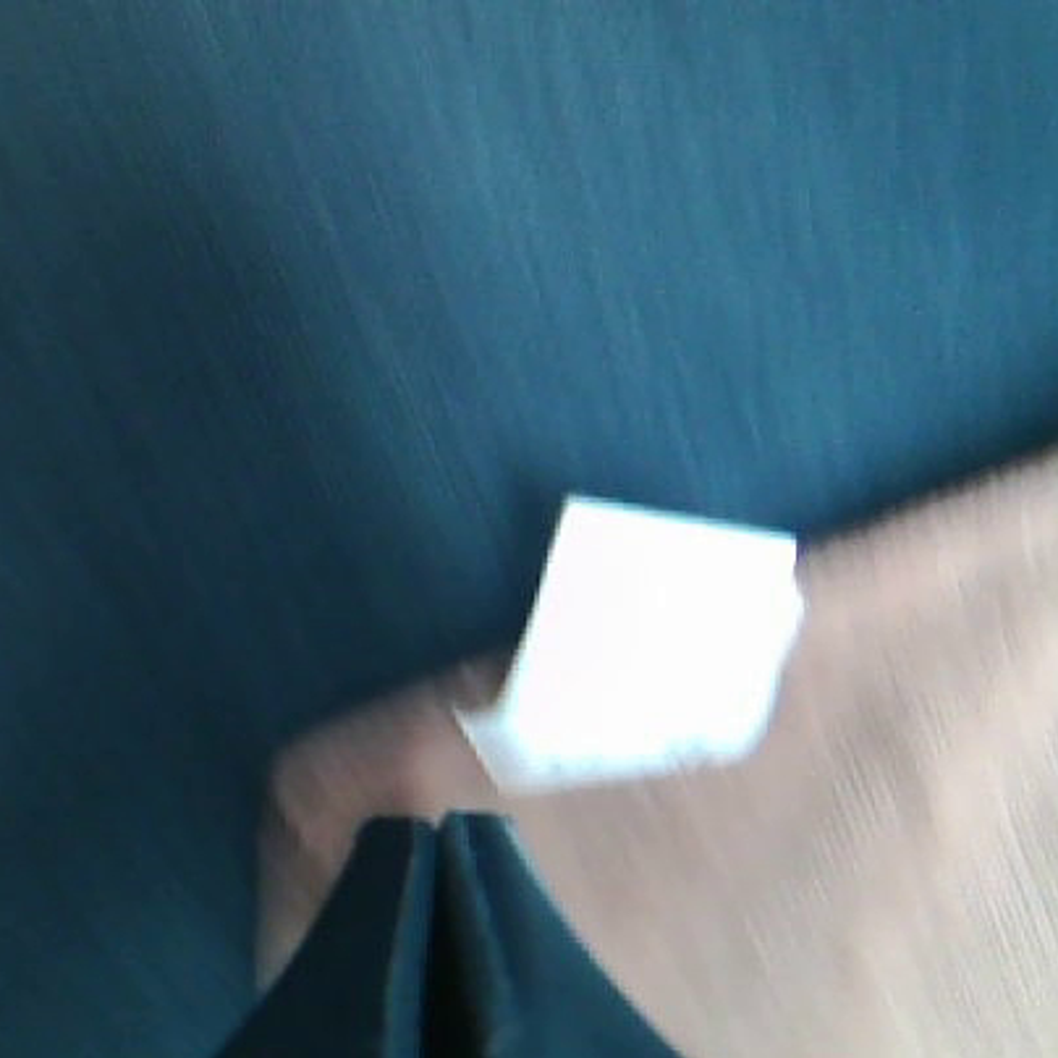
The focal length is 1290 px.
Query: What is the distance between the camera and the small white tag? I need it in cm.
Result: 17.2 centimeters.
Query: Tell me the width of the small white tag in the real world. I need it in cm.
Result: 3.6 centimeters.
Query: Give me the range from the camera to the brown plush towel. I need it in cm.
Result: 17.8 centimeters.
